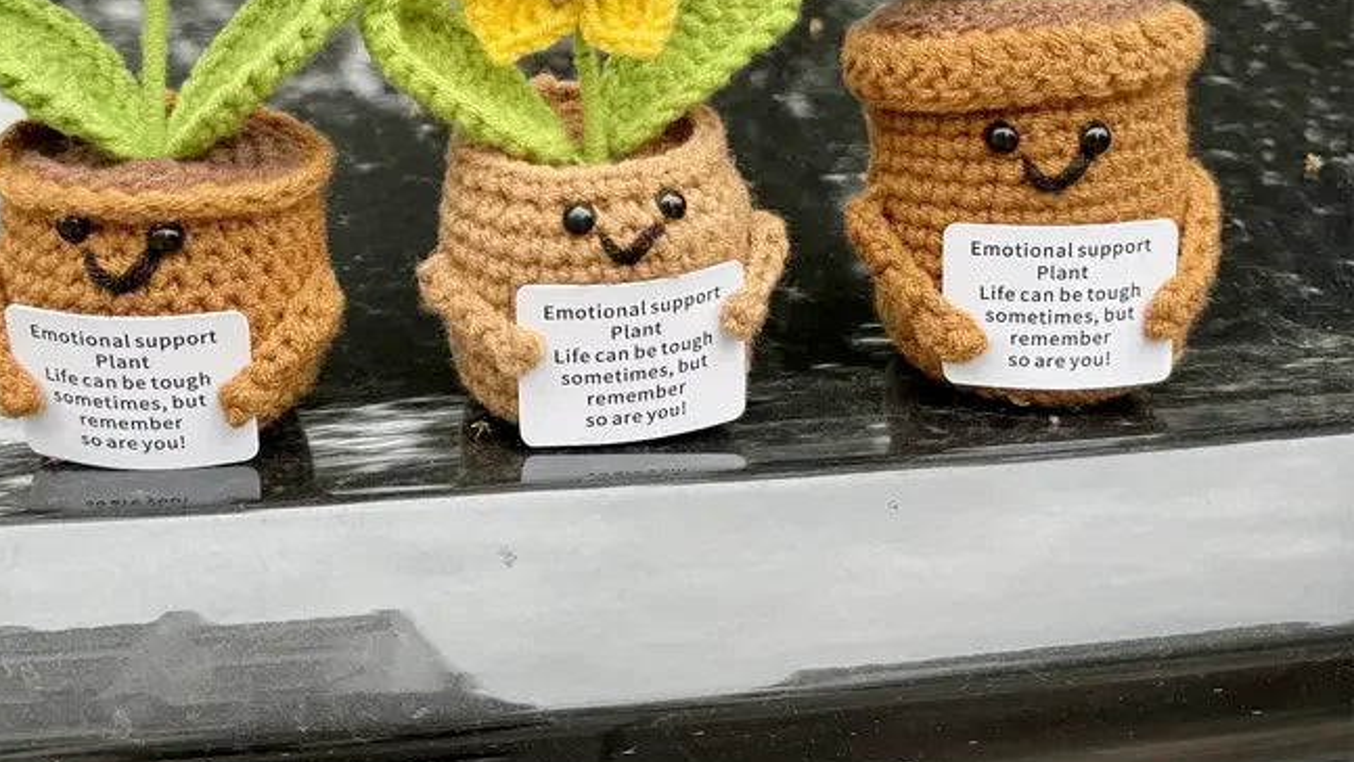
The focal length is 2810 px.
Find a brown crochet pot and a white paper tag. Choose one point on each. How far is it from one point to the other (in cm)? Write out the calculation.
Brown crochet pot: pixel (1049, 114), depth ≈ 38.1 cm
White paper tag: pixel (132, 386), depth ≈ 37.3 cm
Gap in the image plane ≈ 12.9 cm
Depth gap = 38.1 − 37.3 = 0.8 cm
Distance = √(gap in the image plane² + depth gap²) = √(12.9² + 0.8²) = 12.9 cm
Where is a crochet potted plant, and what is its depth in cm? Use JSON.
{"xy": [1018, 34], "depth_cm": 38.0}
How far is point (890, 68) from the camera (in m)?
0.385
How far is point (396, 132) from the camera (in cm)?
45.8
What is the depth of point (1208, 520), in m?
0.370
